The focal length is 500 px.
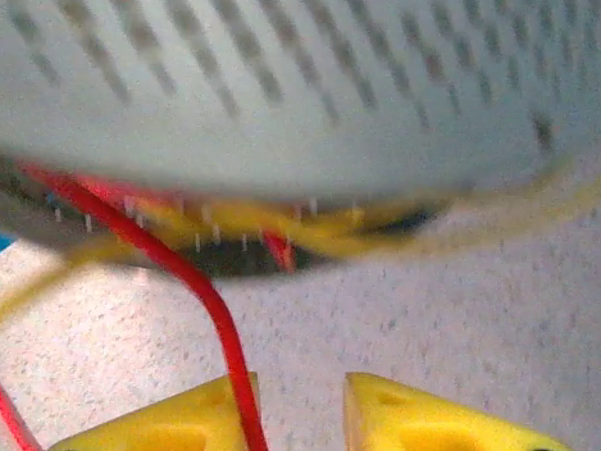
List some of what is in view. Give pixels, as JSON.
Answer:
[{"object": "red cable", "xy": [212, 310]}, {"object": "spool", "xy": [294, 27]}]

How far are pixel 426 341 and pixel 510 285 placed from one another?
0.061 m

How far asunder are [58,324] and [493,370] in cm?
35.5

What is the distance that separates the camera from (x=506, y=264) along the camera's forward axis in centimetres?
31.0

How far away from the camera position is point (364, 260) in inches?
13.90

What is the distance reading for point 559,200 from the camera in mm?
325

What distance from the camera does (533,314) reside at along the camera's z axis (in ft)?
0.930

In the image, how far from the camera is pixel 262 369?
0.328m

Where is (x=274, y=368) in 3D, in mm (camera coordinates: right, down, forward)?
(-17, 92, 325)

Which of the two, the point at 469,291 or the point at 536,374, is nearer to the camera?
the point at 536,374

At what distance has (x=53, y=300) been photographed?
1.506 ft

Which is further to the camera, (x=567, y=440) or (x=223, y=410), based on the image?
(x=567, y=440)

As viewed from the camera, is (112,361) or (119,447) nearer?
(119,447)

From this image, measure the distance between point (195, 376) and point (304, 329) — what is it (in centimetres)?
8.2

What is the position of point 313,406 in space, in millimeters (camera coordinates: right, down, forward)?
(7, 107, 298)

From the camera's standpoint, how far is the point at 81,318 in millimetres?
428

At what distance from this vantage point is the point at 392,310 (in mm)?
320

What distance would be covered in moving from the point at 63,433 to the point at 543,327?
12.79 inches
